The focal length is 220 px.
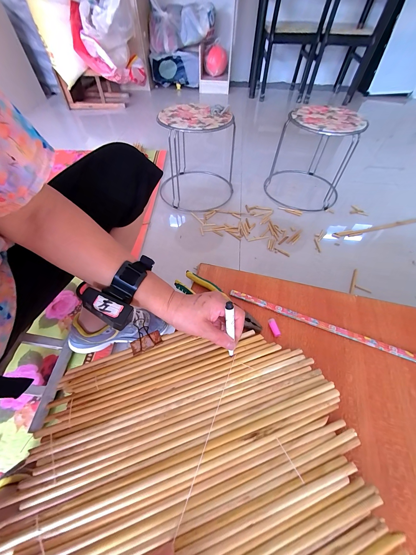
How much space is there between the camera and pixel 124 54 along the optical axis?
1.628 metres

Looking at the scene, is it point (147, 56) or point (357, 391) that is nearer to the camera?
point (357, 391)

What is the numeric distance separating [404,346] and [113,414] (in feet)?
1.618

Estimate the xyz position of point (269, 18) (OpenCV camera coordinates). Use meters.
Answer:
(0.536, -2.256, 1.875)

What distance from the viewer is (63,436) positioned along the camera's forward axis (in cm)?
29.0

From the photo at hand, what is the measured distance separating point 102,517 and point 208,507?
0.122 metres

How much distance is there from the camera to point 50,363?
56.8cm

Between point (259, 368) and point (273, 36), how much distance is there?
2.644 metres

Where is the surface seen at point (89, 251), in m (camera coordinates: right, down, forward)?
(-0.159, -0.034, 0.290)

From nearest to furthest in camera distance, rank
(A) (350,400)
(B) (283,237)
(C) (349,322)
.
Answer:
(A) (350,400)
(C) (349,322)
(B) (283,237)

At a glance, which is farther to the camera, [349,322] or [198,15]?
[198,15]

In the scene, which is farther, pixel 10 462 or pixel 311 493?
pixel 10 462

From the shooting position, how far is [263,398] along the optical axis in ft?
1.038

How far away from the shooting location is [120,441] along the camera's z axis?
0.287m

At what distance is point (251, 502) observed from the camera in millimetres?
252

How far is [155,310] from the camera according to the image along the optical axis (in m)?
0.315

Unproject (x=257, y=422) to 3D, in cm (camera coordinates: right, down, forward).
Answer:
(6.8, 20.0, 29.7)

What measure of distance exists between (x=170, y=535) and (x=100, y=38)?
2.336 m

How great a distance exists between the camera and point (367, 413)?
32.2cm

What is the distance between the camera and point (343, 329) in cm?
39.3

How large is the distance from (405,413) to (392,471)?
82 mm

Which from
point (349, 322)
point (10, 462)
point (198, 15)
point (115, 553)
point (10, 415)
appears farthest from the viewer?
point (198, 15)

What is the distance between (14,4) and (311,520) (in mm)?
2905
